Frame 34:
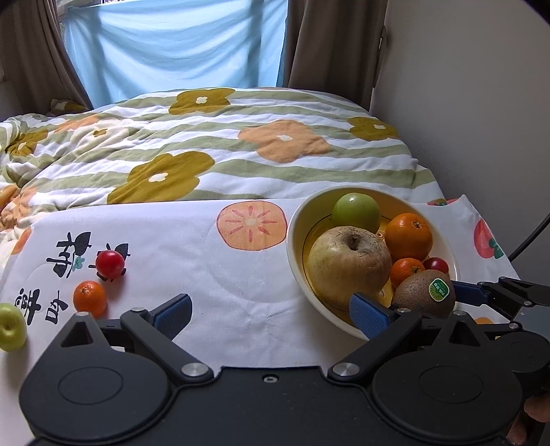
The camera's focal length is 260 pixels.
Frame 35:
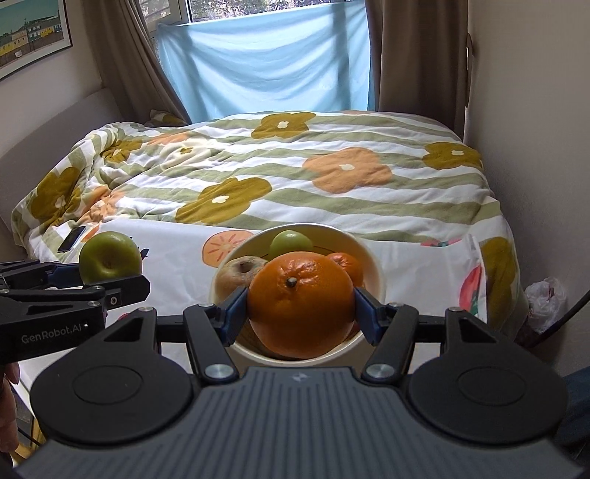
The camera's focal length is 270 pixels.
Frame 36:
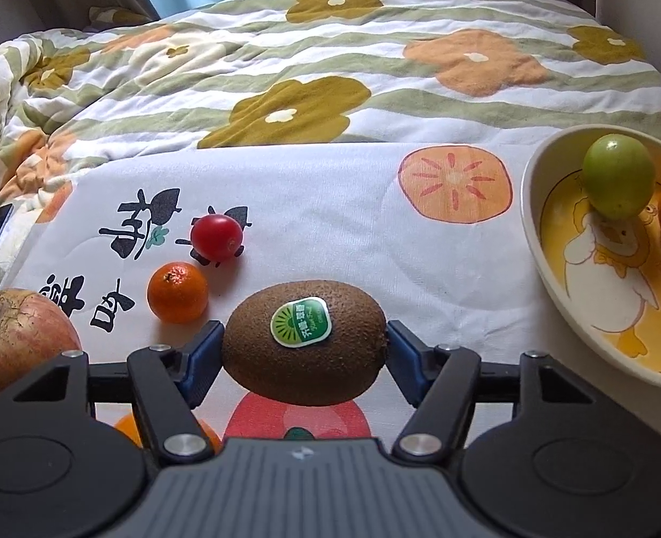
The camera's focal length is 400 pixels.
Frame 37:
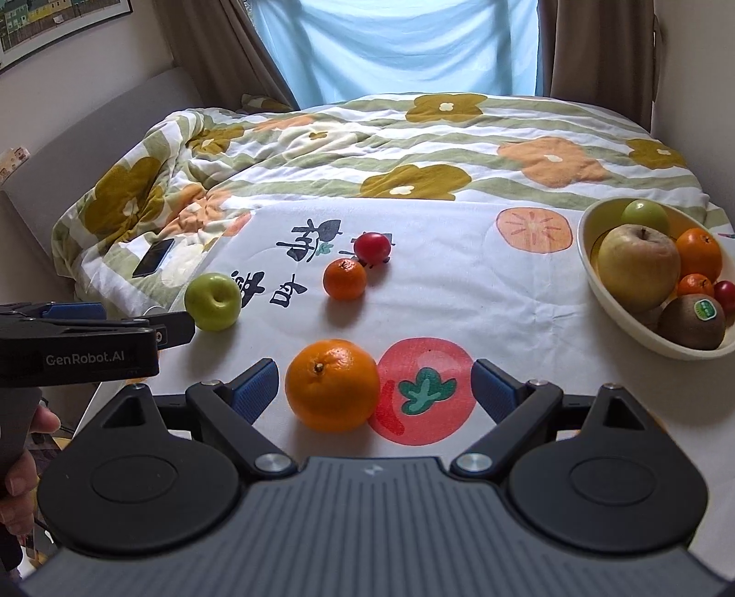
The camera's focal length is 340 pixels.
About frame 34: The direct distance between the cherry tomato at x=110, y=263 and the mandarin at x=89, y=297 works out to 44 millimeters.
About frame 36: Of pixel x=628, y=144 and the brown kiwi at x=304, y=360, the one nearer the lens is the brown kiwi at x=304, y=360.
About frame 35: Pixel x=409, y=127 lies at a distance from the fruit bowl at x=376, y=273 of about 956 millimeters.
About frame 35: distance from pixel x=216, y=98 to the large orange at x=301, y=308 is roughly 1730 millimeters
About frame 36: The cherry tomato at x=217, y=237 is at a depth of 237 millimeters.
